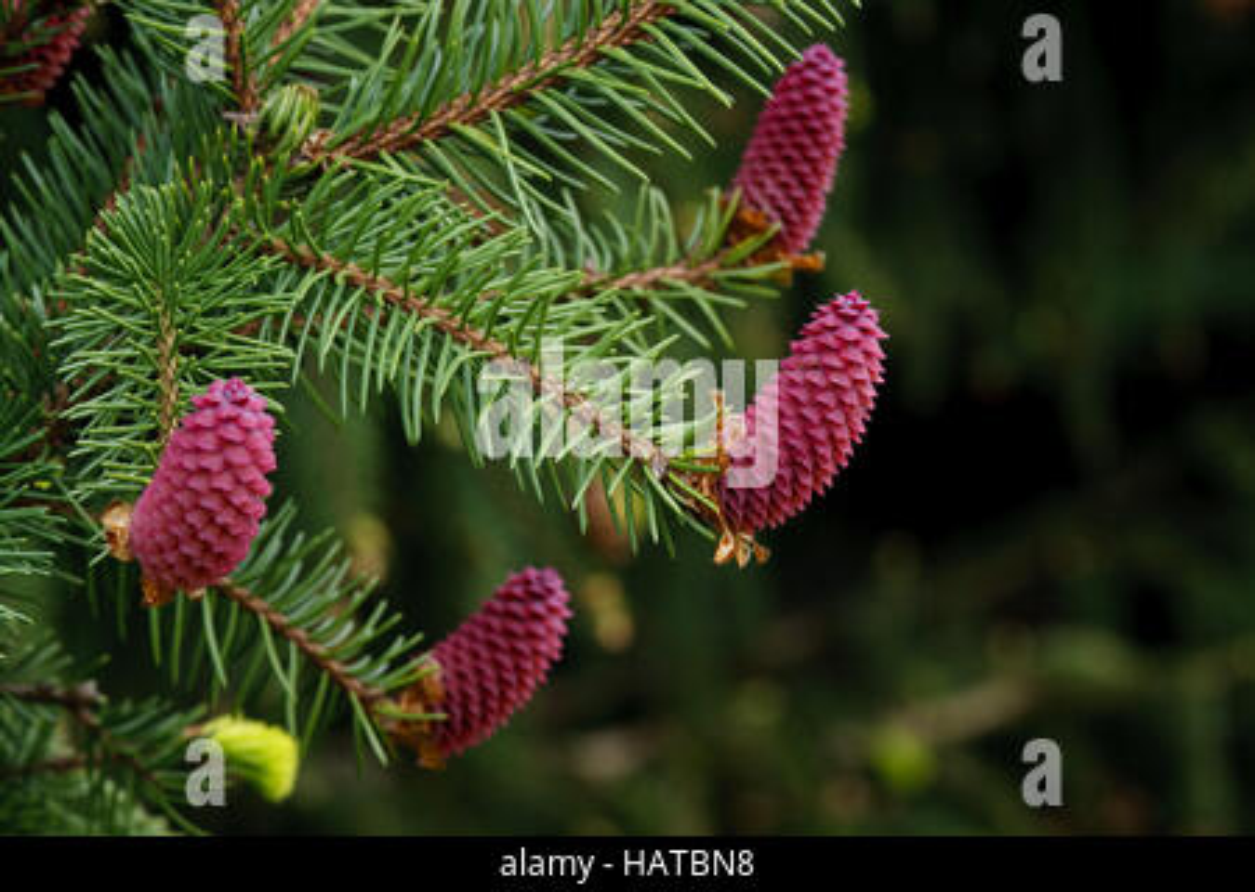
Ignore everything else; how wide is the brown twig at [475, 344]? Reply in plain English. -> It's about 0.3 cm across.
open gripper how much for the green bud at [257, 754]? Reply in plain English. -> It measures about 1.2 cm.
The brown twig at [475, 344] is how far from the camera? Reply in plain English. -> About 32.7 cm from the camera.
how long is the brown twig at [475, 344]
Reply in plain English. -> Roughly 7.2 cm.
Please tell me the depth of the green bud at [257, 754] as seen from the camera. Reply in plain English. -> It's 37.4 cm away.
